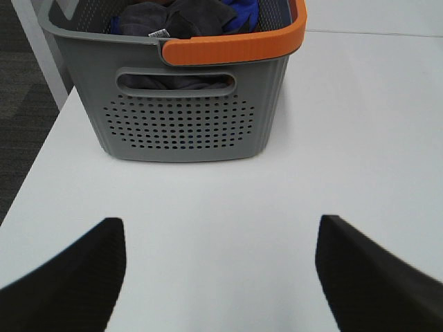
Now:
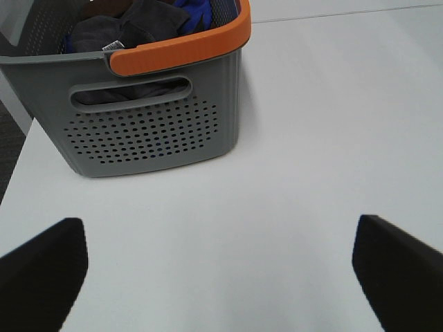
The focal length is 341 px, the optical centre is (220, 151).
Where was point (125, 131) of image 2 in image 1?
[162, 119]
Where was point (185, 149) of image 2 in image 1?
[215, 146]
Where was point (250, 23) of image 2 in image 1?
[304, 30]
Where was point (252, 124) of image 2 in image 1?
[284, 131]
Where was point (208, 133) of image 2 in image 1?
[240, 133]
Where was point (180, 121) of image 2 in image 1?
[216, 117]
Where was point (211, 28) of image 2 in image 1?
[259, 29]
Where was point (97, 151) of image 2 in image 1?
[130, 134]
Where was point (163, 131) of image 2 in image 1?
[198, 124]
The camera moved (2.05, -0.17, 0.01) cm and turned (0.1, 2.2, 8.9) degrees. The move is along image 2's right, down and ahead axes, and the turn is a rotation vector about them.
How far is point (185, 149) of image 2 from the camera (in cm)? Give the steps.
Match in image 1: (215, 146)
Lens distortion: small
With the camera's turn undone = (215, 146) rotated by (-0.1, -2.2, -8.9) degrees = (201, 148)
Shift in x = 201 − 185 = 16 px
Pixels from centre = 201 − 220 = -19 px
Depth = (focal length × move right − pixels from centre × move ahead) ÷ shift = (341 × 2.05 − (-19) × 0.01) ÷ 16 = (699.05 − (-0.19)) ÷ 16 = 699.24 ÷ 16 = 43.7 cm
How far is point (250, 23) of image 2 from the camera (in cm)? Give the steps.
Match in image 1: (304, 30)
Lens distortion: small
With the camera's turn undone = (304, 30) rotated by (-0.1, -2.2, -8.9) degrees = (271, 21)
Shift in x = 271 − 250 = 21 px
Pixels from centre = 271 − 220 = 51 px
Depth = (focal length × move right − pixels from centre × move ahead) ÷ shift = (341 × 2.05 − 51 × 0.01) ÷ 21 = (699.05 − 0.51) ÷ 21 = 698.54 ÷ 21 = 33.3 cm
